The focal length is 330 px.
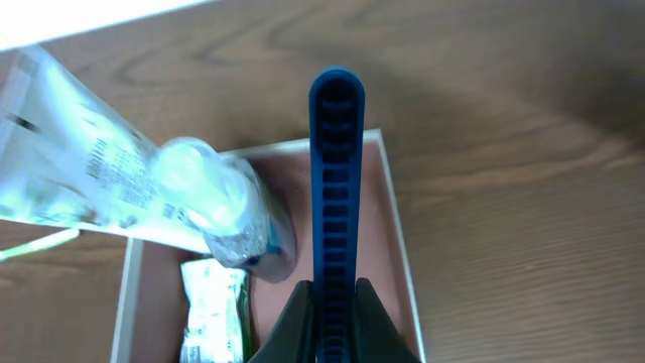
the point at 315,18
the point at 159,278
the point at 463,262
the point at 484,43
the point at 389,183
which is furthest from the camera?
the point at 315,18

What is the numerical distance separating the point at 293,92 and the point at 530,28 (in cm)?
27.5

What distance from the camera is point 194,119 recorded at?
1.243 ft

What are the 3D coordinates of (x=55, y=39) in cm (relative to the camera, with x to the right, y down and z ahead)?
(-38.7, -20.5, 46.5)

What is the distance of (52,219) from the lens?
140 mm

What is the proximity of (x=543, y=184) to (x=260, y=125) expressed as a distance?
287mm

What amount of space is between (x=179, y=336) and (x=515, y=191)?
0.321 meters

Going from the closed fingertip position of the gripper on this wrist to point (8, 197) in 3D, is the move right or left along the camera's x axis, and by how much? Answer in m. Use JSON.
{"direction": "left", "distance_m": 0.123}

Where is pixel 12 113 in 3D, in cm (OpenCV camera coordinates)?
(-12.6, -2.8, 13.0)

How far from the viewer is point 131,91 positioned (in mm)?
408

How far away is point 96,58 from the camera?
0.438 metres

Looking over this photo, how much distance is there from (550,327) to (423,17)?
0.344m

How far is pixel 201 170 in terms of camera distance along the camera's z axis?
163 millimetres

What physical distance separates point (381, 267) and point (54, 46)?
537 mm

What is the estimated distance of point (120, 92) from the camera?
0.410 meters

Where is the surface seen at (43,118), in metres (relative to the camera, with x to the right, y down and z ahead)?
(-0.122, -0.028, 0.140)

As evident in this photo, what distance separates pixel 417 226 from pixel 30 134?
27.1cm

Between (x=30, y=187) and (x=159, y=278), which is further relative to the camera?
(x=159, y=278)

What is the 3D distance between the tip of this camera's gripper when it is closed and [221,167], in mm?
105

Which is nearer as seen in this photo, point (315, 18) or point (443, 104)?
point (443, 104)

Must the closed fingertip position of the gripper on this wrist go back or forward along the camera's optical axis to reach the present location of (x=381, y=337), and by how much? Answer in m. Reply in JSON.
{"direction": "back", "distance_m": 0.032}

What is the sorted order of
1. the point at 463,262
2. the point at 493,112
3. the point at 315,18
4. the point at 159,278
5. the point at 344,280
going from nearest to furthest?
the point at 344,280, the point at 159,278, the point at 463,262, the point at 493,112, the point at 315,18

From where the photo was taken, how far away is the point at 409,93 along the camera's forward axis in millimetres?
353

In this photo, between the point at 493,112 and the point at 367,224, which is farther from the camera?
the point at 493,112

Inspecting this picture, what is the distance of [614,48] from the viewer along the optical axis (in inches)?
13.35

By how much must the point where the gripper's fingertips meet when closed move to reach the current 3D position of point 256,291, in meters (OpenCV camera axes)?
(-0.061, 0.065, 0.199)

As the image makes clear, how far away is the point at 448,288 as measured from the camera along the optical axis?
0.907 ft
